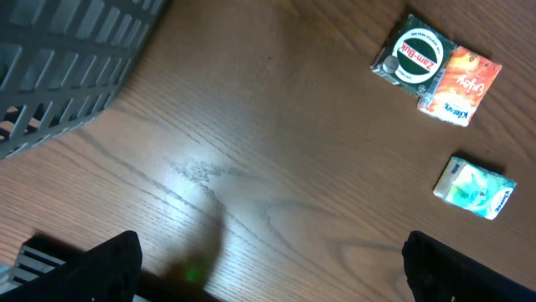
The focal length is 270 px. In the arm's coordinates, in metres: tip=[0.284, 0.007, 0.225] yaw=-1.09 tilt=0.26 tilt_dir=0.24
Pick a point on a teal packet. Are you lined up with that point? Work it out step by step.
Teal packet: at (471, 188)
Going straight down, the gripper lands at: (257, 139)
Offset right in the picture ≈ 0.253 m
Offset up in the picture ≈ -0.052 m
Picture right, in the arm's axes = (cos(yaw), sin(yaw)) = (cos(-1.09), sin(-1.09)) = (0.462, -0.887)
Picture up, in the arm's axes = (-sin(yaw), cos(yaw)) = (0.887, 0.462)
Move = offset right * picture right + offset up * picture up = 0.253 * (0.462, -0.887) + (-0.052) * (0.887, 0.462) = (0.071, -0.248) m
Goal = tip + move = (0.284, 0.007) + (0.071, -0.248) = (0.355, -0.241) m
Distance to move = sqrt(0.071^2 + (-0.248)^2) = 0.258 m
Lined up (within 0.02 m)? 0.258 >= 0.02, so no
